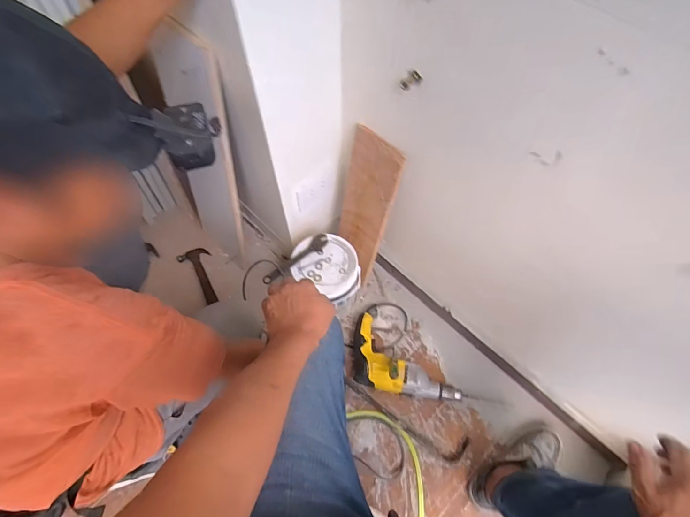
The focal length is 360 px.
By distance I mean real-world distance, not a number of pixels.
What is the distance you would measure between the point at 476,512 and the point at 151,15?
1141mm

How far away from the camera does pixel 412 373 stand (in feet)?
2.999

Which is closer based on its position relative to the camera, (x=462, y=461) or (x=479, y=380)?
(x=462, y=461)

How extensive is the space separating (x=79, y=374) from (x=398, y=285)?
2.700 ft

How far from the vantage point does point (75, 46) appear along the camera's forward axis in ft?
1.040

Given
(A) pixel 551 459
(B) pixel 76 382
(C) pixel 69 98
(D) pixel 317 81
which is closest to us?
(C) pixel 69 98

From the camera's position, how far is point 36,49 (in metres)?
0.290

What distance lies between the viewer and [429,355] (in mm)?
1017

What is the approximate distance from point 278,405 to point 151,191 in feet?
3.319

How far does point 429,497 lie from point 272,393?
70.9 cm

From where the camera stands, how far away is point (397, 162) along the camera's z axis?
748 mm

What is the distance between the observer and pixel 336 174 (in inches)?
37.37

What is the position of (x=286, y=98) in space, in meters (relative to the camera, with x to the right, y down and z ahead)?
(-0.111, -0.303, 0.683)

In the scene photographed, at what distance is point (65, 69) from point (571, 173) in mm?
771

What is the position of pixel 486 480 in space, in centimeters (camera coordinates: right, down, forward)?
(32.1, 50.1, 81.4)

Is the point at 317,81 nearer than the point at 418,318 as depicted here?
Yes

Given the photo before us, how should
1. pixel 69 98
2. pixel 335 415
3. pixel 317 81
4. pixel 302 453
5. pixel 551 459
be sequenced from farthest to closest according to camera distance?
pixel 551 459 → pixel 317 81 → pixel 335 415 → pixel 302 453 → pixel 69 98

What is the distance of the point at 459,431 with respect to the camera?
3.020 feet

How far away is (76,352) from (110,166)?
20.9cm

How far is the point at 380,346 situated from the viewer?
3.285 feet

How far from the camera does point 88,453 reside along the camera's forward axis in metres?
0.584

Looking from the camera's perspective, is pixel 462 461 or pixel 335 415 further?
pixel 462 461

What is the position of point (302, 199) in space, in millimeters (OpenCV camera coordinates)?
(-107, -148, 909)
